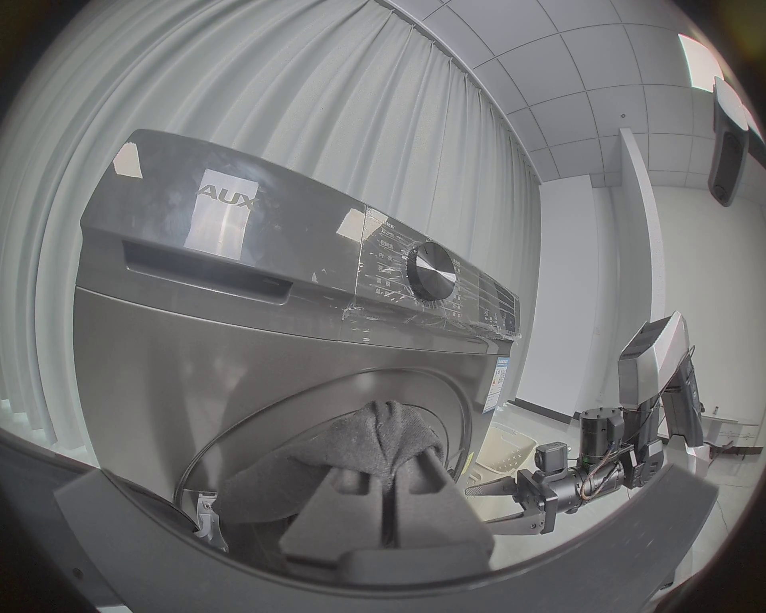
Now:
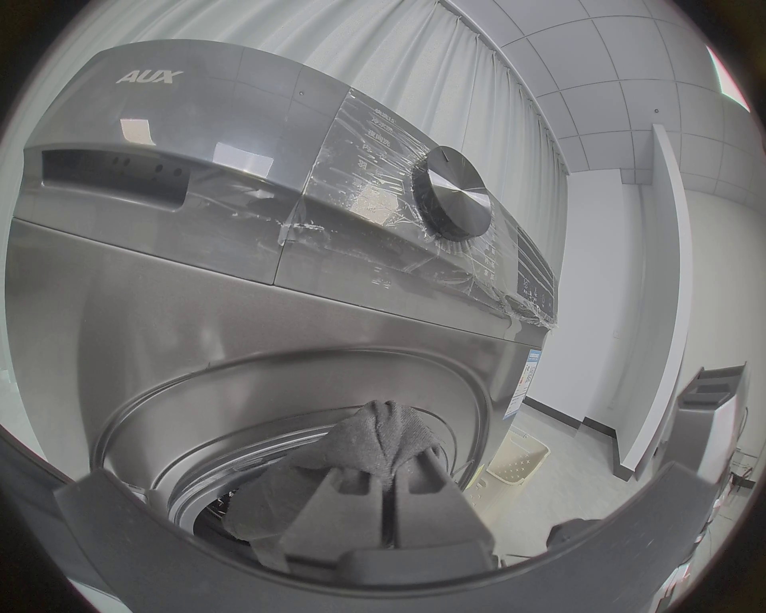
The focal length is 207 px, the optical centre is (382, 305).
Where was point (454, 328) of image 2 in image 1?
[436, 350]
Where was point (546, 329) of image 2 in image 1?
[510, 341]
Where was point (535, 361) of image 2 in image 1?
[505, 366]
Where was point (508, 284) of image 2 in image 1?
[471, 317]
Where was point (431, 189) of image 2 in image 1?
[417, 274]
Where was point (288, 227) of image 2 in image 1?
[346, 310]
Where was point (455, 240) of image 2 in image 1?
[432, 300]
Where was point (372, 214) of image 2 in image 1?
[388, 298]
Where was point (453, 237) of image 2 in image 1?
[431, 299]
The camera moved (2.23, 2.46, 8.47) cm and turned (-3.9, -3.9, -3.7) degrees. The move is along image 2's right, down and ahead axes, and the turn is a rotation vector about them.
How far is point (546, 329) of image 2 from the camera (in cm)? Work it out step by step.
In image 1: (510, 341)
Lens distortion: too large to triangulate
Depth: about 26.3 cm
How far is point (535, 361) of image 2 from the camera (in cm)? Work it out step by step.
In image 1: (505, 366)
Lens distortion: too large to triangulate
Depth: about 27.6 cm
